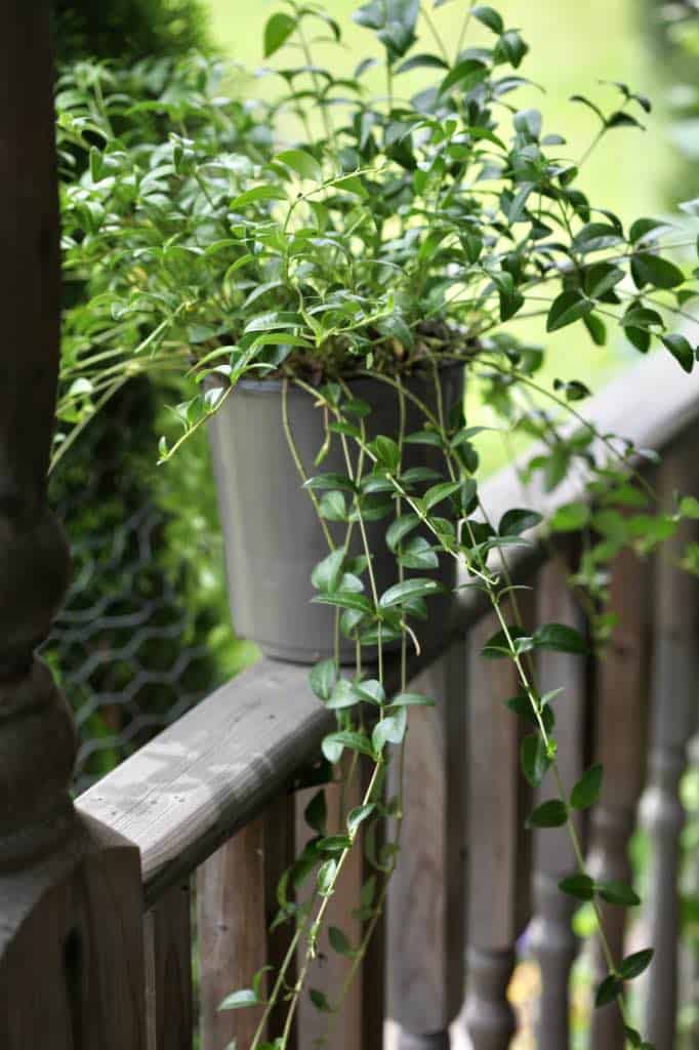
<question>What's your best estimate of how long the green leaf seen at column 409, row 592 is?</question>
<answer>0.035 m</answer>
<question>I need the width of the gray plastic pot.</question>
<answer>0.152 m</answer>
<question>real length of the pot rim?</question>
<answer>0.140 m</answer>
